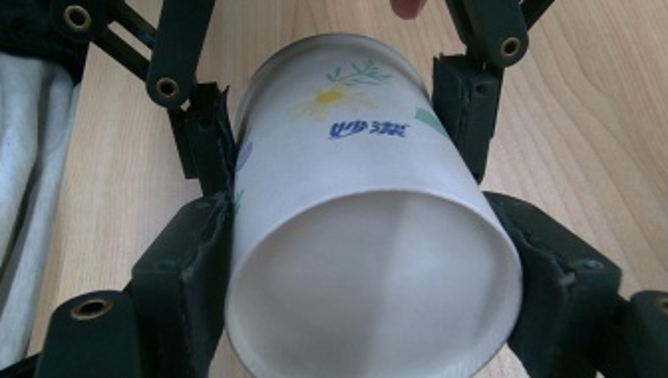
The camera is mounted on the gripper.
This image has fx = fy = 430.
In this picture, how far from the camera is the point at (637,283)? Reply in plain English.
Depth: 6.3 inches.
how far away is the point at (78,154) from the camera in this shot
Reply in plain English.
Estimated at 8.4 inches.
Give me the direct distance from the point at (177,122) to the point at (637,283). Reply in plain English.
6.6 inches or so.
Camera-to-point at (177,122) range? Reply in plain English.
Roughly 4.3 inches from the viewpoint.
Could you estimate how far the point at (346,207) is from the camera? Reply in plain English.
The depth is 2.5 inches.
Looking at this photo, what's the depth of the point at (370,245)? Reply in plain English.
About 2.7 inches.
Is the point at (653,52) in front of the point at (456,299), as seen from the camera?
no
